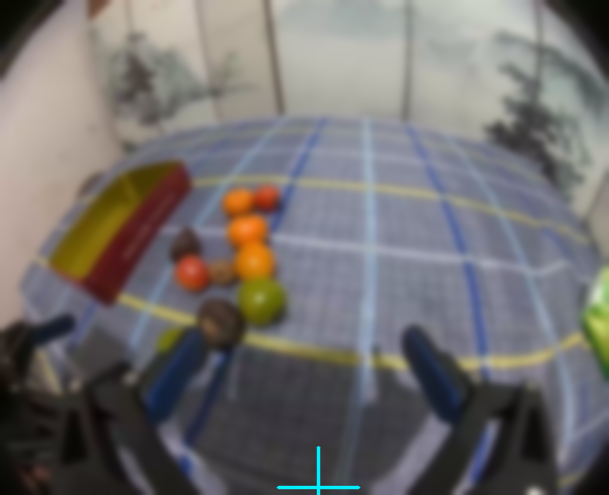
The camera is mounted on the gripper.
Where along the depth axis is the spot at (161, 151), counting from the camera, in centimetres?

51.3

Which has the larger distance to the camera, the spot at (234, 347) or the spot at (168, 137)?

spot at (168, 137)

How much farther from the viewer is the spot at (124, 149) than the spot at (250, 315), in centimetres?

118.4

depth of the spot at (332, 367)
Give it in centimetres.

15.6

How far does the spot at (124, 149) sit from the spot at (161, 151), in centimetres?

148.0

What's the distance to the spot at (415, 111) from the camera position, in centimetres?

68.4

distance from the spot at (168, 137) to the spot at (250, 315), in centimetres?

74.7

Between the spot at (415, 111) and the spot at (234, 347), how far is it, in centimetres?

94.3

